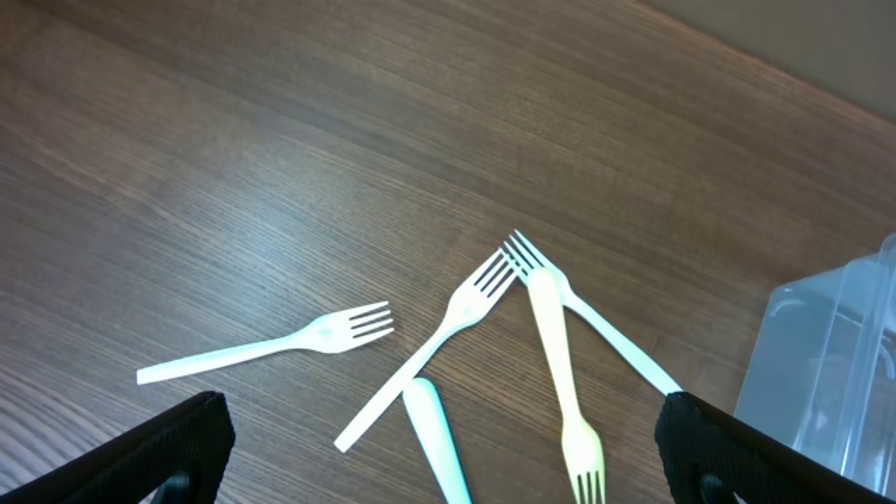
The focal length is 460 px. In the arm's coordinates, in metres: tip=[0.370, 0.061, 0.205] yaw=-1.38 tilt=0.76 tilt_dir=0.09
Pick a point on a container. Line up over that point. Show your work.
Container: at (816, 399)
Going straight down, the gripper lands at: (415, 398)
Offset right in the image ≈ 0.231 m
Offset up in the image ≈ 0.000 m
Image right, in the arm's axes = (cos(yaw), sin(yaw)) = (cos(-1.38), sin(-1.38)) = (0.190, -0.982)
Image up, in the arm's axes = (-sin(yaw), cos(yaw)) = (0.982, 0.190)
Move = offset right × image right + offset up × image up = 0.231 × (0.190, -0.982) + 0.000 × (0.982, 0.190) = (0.044, -0.227) m
Goal = tip + move = (0.370, 0.061) + (0.044, -0.227) = (0.414, -0.166) m
Distance to move = √(0.044² + (-0.227)²) = 0.231 m
Lined up to begin with (within 0.02 m)? 0.231 ≥ 0.02, so no
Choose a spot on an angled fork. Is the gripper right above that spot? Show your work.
Angled fork: at (338, 333)
Going straight down, the gripper lands at: (415, 398)
Offset right in the image ≈ -0.053 m
Offset up in the image ≈ 0.041 m
Image right, in the arm's axes = (cos(yaw), sin(yaw)) = (cos(-1.38), sin(-1.38)) = (0.190, -0.982)
Image up, in the arm's axes = (-sin(yaw), cos(yaw)) = (0.982, 0.190)
Move = offset right × image right + offset up × image up = -0.053 × (0.190, -0.982) + 0.041 × (0.982, 0.190) = (0.030, 0.060) m
Goal = tip + move = (0.370, 0.061) + (0.030, 0.060) = (0.400, 0.121) m
Distance to move = √(0.030² + 0.060²) = 0.067 m
Lined up (within 0.02 m)? 0.067 ≥ 0.02, so no
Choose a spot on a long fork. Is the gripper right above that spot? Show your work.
Long fork: at (480, 291)
Going straight down, the gripper lands at: (415, 398)
Offset right in the image ≈ 0.045 m
Offset up in the image ≈ 0.073 m
Image right, in the arm's axes = (cos(yaw), sin(yaw)) = (cos(-1.38), sin(-1.38)) = (0.190, -0.982)
Image up, in the arm's axes = (-sin(yaw), cos(yaw)) = (0.982, 0.190)
Move = offset right × image right + offset up × image up = 0.045 × (0.190, -0.982) + 0.073 × (0.982, 0.190) = (0.080, -0.030) m
Goal = tip + move = (0.370, 0.061) + (0.080, -0.030) = (0.450, 0.031) m
Distance to move = √(0.080² + (-0.030)²) = 0.085 m
Lined up (within 0.02 m)? 0.085 ≥ 0.02, so no
